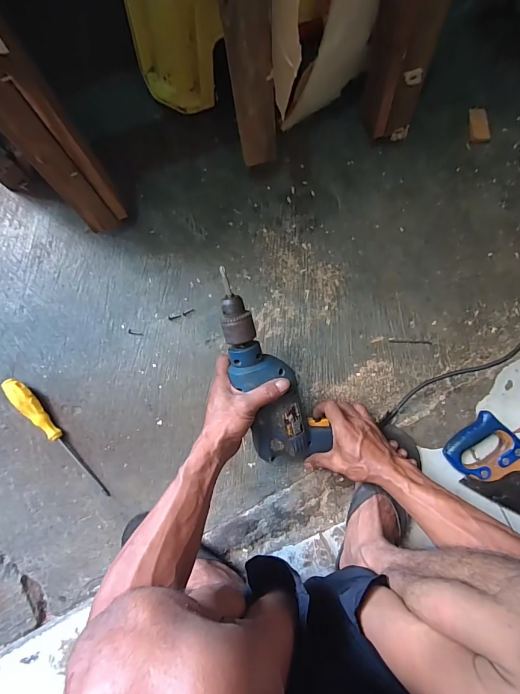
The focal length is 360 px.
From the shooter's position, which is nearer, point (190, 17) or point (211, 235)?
point (190, 17)

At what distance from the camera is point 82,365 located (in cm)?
59.2

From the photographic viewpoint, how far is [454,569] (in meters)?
0.29

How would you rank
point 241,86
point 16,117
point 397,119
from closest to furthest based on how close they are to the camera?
point 16,117 < point 241,86 < point 397,119

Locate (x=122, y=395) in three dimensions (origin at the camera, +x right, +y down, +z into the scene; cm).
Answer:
(-21.5, 8.1, 58.8)

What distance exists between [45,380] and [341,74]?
0.62m

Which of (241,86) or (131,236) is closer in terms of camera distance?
(241,86)

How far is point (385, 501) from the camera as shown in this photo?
0.51 metres

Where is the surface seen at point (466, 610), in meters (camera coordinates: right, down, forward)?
(0.158, 0.201, 0.237)

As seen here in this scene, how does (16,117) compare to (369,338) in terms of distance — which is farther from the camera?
(369,338)

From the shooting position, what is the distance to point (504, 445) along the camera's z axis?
55.3 cm

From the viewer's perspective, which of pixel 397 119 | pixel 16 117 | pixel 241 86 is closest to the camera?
pixel 16 117

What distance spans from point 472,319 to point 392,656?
0.52 metres

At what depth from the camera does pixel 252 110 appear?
494 mm

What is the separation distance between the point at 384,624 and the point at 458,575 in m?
0.10

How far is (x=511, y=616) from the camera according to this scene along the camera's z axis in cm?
20.8

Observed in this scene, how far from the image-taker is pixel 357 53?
531 mm

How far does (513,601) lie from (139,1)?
71.8 cm

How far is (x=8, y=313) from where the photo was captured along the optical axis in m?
0.60

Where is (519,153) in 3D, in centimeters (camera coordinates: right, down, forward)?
(43.3, -31.5, 61.3)

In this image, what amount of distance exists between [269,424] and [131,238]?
0.36 m

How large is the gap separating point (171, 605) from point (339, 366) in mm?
455

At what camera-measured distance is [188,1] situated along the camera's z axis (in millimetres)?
475
